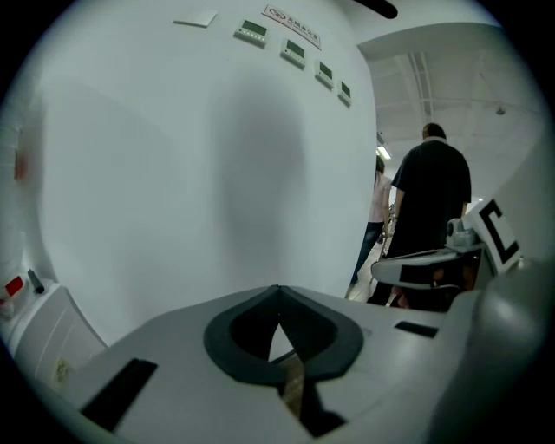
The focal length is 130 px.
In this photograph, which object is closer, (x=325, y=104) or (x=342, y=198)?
(x=325, y=104)

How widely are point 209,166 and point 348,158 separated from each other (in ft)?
1.575

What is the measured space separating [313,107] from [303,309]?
1.507 feet

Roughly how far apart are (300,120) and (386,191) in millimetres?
1342

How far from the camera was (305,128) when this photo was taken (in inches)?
12.04

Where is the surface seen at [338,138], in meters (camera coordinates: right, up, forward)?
(0.212, 0.292, 0.388)

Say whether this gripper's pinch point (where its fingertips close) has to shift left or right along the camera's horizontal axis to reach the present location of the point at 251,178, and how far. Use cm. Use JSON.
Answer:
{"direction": "left", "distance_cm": 6.4}

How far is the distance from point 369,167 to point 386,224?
1050 mm

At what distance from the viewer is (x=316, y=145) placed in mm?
339

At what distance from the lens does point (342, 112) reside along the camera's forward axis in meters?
0.372

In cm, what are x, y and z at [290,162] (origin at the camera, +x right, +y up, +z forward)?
(3.3, 14.8, 30.8)

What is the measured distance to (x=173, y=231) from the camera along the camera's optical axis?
204 millimetres

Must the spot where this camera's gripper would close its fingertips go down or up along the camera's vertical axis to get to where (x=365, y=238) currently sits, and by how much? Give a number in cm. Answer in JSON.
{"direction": "down", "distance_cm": 13.4}

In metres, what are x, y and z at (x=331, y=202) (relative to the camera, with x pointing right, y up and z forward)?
(0.190, 0.069, 0.439)

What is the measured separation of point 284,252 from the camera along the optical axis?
36.8 centimetres

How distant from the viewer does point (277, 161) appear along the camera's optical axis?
28.7cm

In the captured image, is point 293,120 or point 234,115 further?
point 293,120

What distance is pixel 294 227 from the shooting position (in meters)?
0.367

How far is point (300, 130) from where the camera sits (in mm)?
299

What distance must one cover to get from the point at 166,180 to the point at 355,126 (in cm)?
67.6

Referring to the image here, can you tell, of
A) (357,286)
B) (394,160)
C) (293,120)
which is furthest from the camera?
(394,160)

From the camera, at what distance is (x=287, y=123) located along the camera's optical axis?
0.275m

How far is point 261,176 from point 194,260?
0.747ft

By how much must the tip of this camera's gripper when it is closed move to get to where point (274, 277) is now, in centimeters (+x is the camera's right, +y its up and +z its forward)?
(-1.8, -11.4, 26.2)

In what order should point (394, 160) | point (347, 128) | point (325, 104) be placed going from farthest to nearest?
point (394, 160) > point (347, 128) > point (325, 104)

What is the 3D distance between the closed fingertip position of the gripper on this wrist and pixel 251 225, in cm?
20.0
